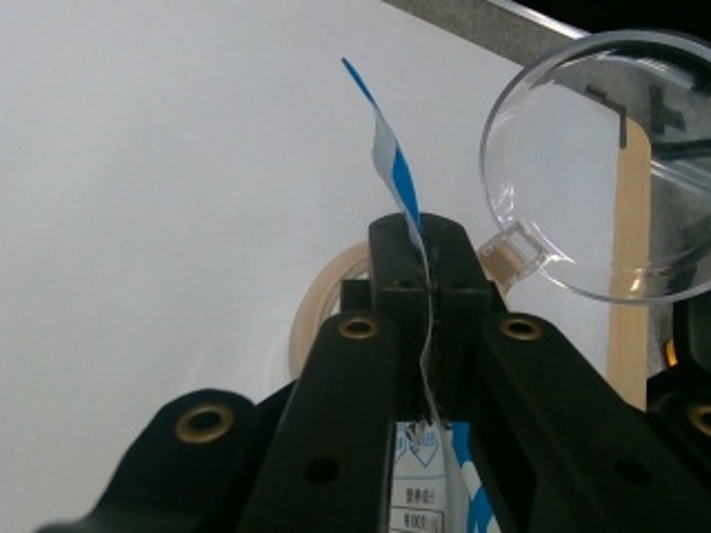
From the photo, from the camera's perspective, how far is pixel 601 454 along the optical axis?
5.3cm

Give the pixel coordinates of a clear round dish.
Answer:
(636,167)

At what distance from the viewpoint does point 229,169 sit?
0.27 metres

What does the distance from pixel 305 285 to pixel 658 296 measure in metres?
0.17

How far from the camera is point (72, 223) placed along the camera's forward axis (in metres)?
0.24

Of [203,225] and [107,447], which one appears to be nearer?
[107,447]

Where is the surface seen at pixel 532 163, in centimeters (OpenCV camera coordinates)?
(12.3, -7.2, 32.9)

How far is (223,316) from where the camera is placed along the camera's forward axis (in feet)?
0.79

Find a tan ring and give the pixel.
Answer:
[318, 307]

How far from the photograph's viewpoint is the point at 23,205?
0.24m

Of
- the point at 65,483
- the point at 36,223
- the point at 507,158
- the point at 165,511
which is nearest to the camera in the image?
the point at 165,511

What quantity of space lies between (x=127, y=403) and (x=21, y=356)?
0.160 feet

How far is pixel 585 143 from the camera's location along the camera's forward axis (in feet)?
1.13

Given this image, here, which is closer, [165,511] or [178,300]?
[165,511]

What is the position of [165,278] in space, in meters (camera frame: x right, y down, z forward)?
(-0.093, 0.006, 0.240)

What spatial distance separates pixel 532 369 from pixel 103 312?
8.42 inches

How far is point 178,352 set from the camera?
23.0 cm

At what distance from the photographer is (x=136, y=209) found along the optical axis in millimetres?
249

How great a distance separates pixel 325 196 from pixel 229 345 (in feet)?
0.32
